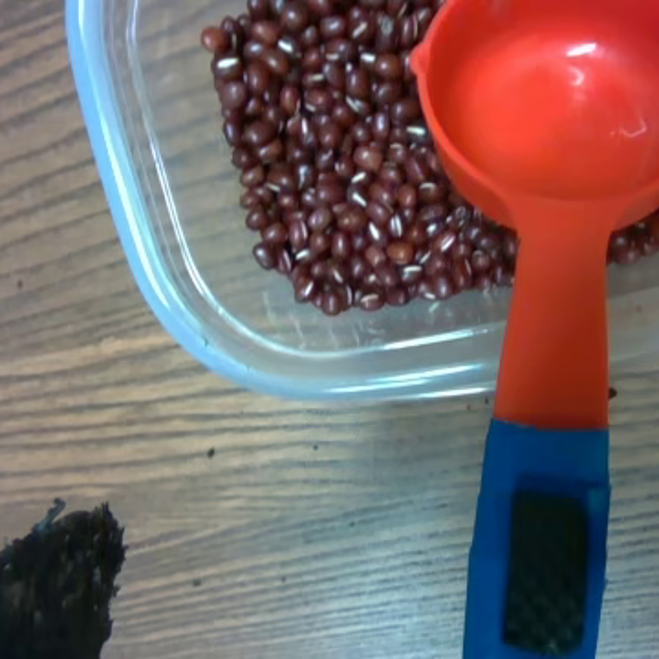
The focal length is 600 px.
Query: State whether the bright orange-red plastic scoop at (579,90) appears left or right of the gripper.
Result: Right
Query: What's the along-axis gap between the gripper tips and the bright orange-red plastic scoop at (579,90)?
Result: 7.8 centimetres
